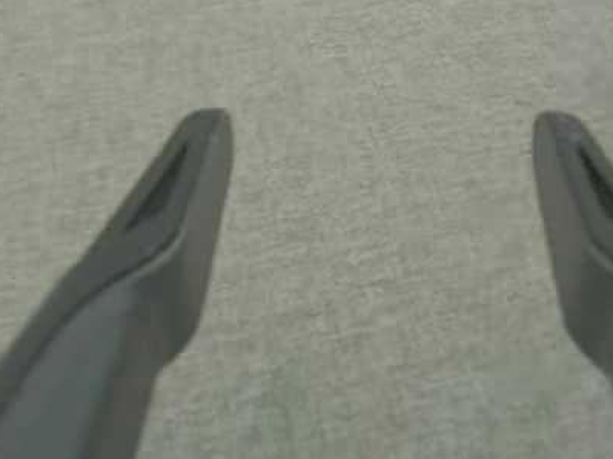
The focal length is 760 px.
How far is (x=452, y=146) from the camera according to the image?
0.605 feet

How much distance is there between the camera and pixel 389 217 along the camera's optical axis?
0.171 metres

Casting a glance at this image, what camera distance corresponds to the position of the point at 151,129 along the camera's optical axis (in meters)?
0.187

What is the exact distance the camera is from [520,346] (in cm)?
15.4

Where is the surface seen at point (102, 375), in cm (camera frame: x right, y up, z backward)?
(-1.9, -1.3, -7.4)

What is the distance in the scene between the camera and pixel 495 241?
0.168 meters

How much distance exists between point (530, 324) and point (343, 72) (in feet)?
0.274

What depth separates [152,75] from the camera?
0.199m

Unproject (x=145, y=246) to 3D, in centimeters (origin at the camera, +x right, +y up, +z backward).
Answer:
(-1.7, -0.2, -8.2)

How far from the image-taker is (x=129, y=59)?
203 mm

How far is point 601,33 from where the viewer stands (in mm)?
213

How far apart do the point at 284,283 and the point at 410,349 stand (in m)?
0.029

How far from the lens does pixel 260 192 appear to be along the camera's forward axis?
0.176 m

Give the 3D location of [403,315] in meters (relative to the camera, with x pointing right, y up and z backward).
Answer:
(0.020, -0.017, -0.157)
